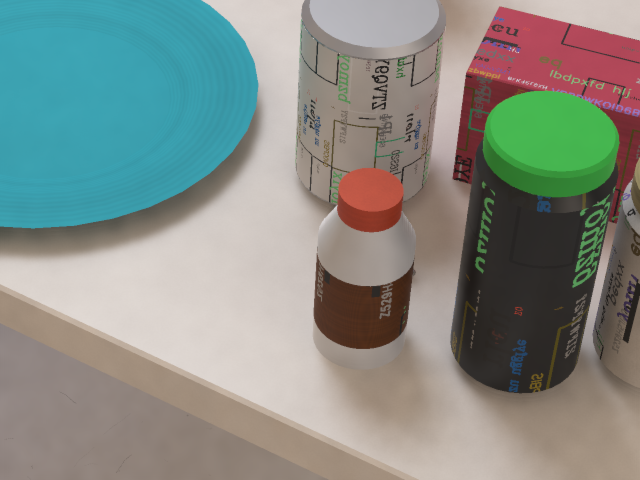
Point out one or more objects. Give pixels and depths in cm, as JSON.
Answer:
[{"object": "bottle", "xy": [364, 272], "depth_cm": 77.7}, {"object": "jar", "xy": [533, 240], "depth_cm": 73.9}]

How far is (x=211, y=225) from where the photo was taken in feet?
2.929

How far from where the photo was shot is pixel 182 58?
982mm

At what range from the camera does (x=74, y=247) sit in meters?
0.877

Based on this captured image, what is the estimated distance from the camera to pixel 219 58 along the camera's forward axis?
3.205ft

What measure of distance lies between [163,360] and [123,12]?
0.899 feet

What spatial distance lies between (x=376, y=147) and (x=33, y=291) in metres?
0.190

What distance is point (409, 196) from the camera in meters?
0.906

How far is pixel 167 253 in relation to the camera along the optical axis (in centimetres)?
87.6

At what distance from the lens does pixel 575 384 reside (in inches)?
32.36

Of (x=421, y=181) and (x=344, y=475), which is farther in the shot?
(x=421, y=181)

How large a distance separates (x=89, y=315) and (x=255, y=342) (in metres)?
0.085

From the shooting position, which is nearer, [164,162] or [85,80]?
[164,162]

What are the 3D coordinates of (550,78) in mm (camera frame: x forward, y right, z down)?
(873, 120, -84)

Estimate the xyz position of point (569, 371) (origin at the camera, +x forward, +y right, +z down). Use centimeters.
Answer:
(81.4, 12.1, 6.4)

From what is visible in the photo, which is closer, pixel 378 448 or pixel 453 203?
pixel 378 448

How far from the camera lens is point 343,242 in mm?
776

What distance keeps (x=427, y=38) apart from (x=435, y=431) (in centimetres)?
19.6
